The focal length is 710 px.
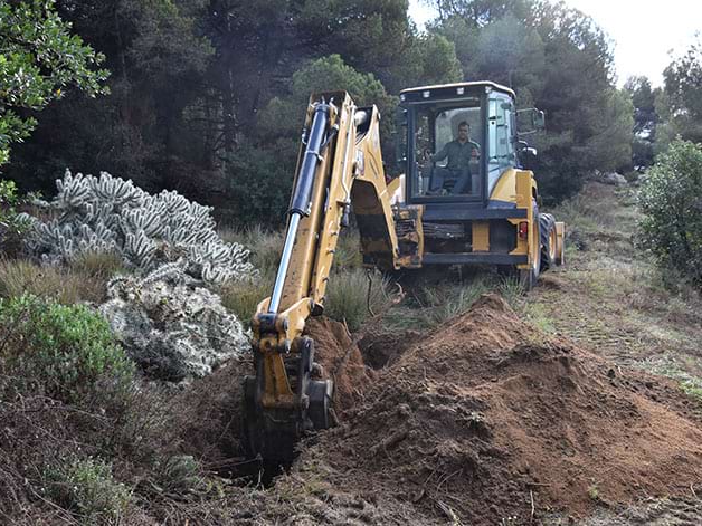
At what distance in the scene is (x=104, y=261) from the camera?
8.08m

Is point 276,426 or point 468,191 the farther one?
point 468,191

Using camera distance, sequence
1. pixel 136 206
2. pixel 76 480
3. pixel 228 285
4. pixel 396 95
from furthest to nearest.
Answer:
pixel 396 95
pixel 136 206
pixel 228 285
pixel 76 480

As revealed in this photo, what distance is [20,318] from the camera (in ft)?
13.2

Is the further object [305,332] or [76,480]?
[305,332]

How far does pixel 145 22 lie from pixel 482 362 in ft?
30.6

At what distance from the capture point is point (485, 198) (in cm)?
960

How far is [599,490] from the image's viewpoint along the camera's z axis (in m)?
3.88

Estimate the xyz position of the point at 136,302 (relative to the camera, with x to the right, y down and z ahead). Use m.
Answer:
(-1.82, 0.33, 6.09)

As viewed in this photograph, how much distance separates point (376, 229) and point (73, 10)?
312 inches

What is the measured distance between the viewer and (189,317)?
6.14 metres

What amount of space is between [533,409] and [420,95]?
6355mm

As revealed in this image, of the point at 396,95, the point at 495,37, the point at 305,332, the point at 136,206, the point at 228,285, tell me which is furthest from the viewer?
the point at 495,37

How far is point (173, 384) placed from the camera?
17.9 ft

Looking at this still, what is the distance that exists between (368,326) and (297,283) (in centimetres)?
156

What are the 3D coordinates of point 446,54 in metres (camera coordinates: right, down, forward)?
(2.06, -4.50, 15.39)

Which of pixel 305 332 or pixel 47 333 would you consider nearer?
pixel 47 333

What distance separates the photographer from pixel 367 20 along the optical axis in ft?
46.8

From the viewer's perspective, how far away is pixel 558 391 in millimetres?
4654

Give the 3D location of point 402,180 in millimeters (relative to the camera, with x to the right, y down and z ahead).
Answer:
(760, -1209, 10452)

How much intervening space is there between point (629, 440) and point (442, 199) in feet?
19.4

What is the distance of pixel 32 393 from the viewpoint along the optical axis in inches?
145

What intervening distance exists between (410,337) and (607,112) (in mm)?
18935
